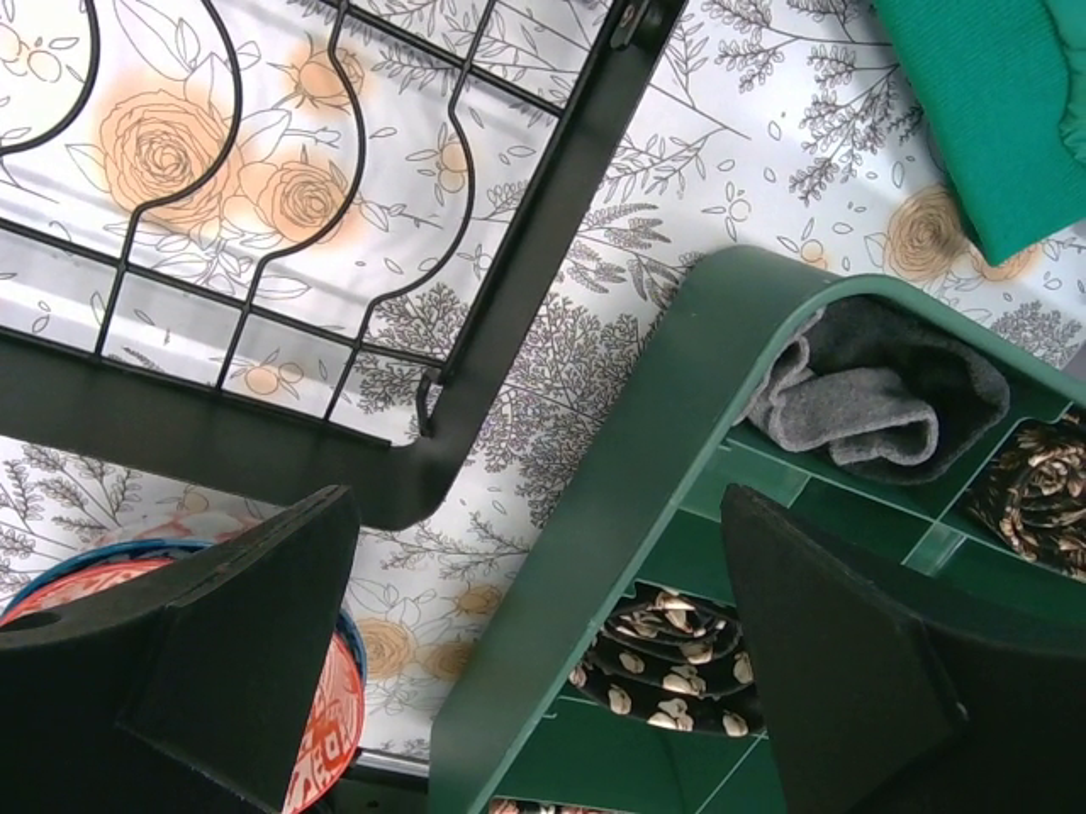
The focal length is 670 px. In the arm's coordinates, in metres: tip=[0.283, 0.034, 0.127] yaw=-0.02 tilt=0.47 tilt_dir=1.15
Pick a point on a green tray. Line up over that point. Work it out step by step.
Green tray: pixel (635, 516)
Where the gripper would land: (496, 378)
Offset right in the picture ≈ 0.040 m
Offset up in the picture ≈ -0.040 m
Picture right, in the arm's axes = (cos(yaw), sin(yaw)) = (cos(-0.02), sin(-0.02)) = (1.000, -0.020)
Picture up, in the arm's axes = (-sin(yaw), cos(yaw)) = (0.020, 1.000)
Move = offset right · picture right + offset up · picture up = 0.040 · (1.000, -0.020) + (-0.040) · (0.020, 1.000) = (0.039, -0.041) m
Goal = tip + move = (0.283, 0.034) + (0.039, -0.041) = (0.322, -0.007) m
Distance to move = √(0.039² + (-0.041)²) = 0.057 m
Lined up already (within 0.02 m)? 0.057 ≥ 0.02, so no
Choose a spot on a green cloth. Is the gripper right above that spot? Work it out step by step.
Green cloth: pixel (986, 66)
Where the gripper would land: (496, 378)
Offset right in the picture ≈ 0.158 m
Offset up in the picture ≈ 0.091 m
Picture right, in the arm's axes = (cos(yaw), sin(yaw)) = (cos(-0.02), sin(-0.02)) = (1.000, -0.020)
Picture up, in the arm's axes = (-sin(yaw), cos(yaw)) = (0.020, 1.000)
Move = offset right · picture right + offset up · picture up = 0.158 · (1.000, -0.020) + 0.091 · (0.020, 1.000) = (0.160, 0.088) m
Goal = tip + move = (0.283, 0.034) + (0.160, 0.088) = (0.443, 0.122) m
Distance to move = √(0.160² + 0.088²) = 0.183 m
Lined up (within 0.02 m)? 0.183 ≥ 0.02, so no
